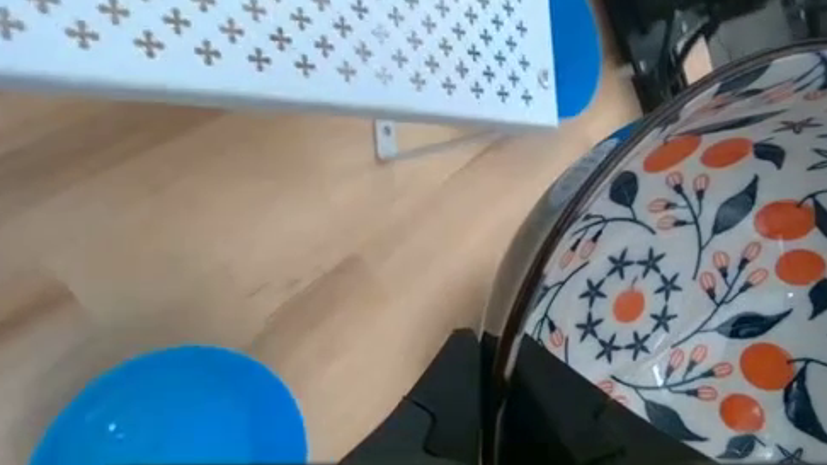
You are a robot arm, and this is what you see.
(1) How far should the end effector advance along its axis to be level with the glossy blue bowl at (191, 406)?
[A] 6.8 centimeters
[B] 3.2 centimeters
[C] 31.1 centimeters
[D] 14.5 centimeters
Solution: D
(2) To get my fingers lined up with the glossy blue bowl at (191, 406), which way and how far do I move sideways?
[A] right by 14.1 centimeters
[B] left by 14.1 centimeters
Solution: B
(3) Relative to the claw's center line in the wrist camera, how far up or down is the glossy blue bowl at (191, 406)?
[A] up by 11.1 centimeters
[B] down by 11.1 centimeters
Solution: B
